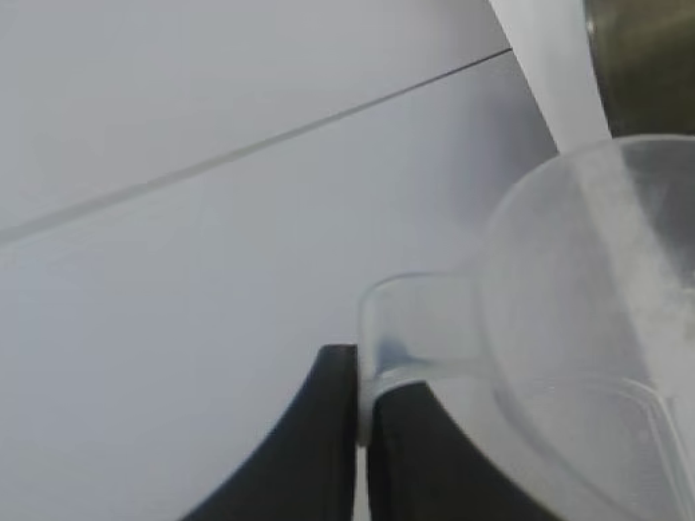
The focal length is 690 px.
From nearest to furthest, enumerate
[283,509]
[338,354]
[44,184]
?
[283,509] < [338,354] < [44,184]

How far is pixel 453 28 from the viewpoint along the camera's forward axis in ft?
1.748

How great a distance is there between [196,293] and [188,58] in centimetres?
16.8

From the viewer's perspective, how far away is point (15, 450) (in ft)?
1.478

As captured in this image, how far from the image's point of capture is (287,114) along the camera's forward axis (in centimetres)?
50.3

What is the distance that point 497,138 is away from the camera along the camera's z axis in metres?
0.533

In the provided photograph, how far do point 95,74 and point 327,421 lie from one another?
45.1cm

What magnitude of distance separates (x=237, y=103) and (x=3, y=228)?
176 millimetres

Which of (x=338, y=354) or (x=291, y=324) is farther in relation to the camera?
(x=291, y=324)

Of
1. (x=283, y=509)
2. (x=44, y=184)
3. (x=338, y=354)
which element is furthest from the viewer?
(x=44, y=184)

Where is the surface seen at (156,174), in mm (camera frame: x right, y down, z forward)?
(-132, -60, 484)

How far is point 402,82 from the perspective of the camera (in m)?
0.520

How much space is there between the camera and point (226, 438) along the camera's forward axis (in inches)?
18.77

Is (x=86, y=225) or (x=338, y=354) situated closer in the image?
(x=338, y=354)

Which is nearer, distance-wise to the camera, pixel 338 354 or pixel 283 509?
pixel 283 509

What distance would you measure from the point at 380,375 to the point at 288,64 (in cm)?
43.5

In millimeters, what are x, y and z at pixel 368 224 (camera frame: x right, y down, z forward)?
(16, -27, 508)

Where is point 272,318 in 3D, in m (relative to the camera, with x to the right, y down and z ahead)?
(-0.052, 0.040, 0.488)

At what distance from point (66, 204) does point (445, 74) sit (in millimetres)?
290

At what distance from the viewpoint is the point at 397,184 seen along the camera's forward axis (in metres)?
0.514

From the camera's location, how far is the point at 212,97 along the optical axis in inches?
19.50

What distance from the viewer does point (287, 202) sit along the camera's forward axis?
1.629 feet
